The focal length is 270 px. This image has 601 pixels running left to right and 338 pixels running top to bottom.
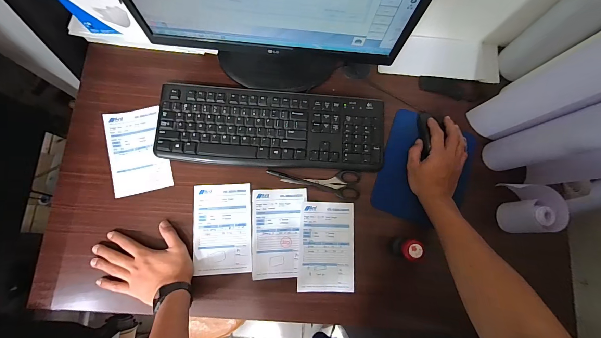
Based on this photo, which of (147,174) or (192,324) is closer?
(147,174)

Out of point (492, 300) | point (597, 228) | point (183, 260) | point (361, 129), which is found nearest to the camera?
point (492, 300)

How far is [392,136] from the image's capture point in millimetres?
565

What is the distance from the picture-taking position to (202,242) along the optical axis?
0.504 metres

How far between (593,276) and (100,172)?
1225 millimetres

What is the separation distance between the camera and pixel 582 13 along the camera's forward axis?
0.435m

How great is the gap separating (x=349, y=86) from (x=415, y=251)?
1.146ft

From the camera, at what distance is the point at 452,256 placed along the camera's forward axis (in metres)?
0.413

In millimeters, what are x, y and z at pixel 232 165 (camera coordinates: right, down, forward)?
(-132, -6, 526)

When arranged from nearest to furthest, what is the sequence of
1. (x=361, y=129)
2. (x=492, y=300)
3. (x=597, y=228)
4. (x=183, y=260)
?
1. (x=492, y=300)
2. (x=183, y=260)
3. (x=361, y=129)
4. (x=597, y=228)

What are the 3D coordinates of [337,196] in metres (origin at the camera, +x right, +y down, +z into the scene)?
(0.072, 0.053, 0.530)

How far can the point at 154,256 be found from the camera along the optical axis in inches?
18.49

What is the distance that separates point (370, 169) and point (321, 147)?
10.6cm

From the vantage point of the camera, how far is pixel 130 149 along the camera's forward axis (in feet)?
1.735

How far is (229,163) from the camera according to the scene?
1.722ft

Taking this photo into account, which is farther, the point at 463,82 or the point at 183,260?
the point at 463,82

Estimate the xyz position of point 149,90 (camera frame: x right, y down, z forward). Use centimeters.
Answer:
(-32.0, -16.5, 57.6)

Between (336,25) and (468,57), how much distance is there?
0.352m

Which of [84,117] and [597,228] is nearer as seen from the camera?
[84,117]

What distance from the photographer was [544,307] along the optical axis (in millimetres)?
308

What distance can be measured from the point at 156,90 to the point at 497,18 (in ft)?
2.341

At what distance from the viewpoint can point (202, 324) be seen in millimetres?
736

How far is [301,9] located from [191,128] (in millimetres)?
289
